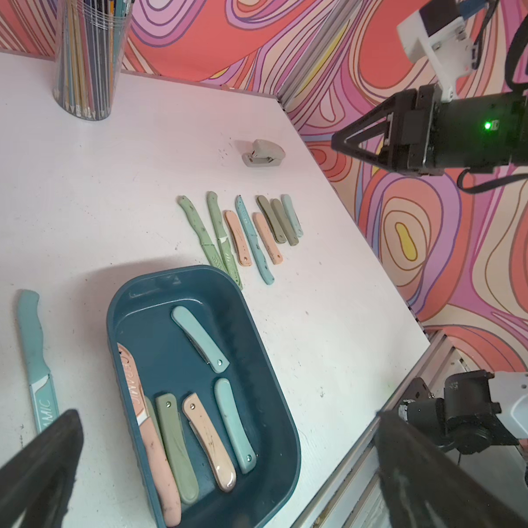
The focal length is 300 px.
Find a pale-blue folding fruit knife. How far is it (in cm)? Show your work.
Pixel: (199, 338)
Edge pixels: (175, 307), (224, 370)
Size in the image = √((224 - 175)² + (370 - 307)²) = 80 px
Physical size ≈ 9.4 cm
Distance = focal length × physical size / size in the image = 300 × 9.4 / 80 = 35.2 cm
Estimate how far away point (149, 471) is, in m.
0.242
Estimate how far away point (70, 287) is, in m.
0.330
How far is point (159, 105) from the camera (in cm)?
55.6
